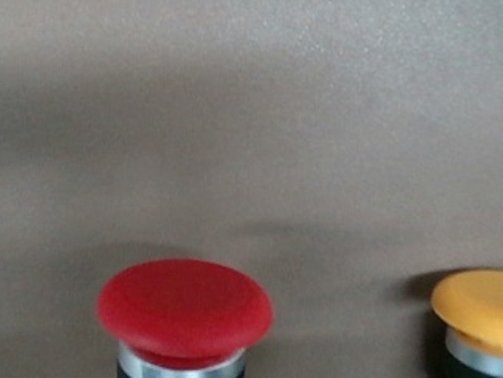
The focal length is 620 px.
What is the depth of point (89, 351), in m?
0.19
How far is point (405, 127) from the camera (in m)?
0.17
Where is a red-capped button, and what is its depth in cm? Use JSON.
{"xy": [184, 312], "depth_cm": 13.9}
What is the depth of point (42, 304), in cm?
18.7
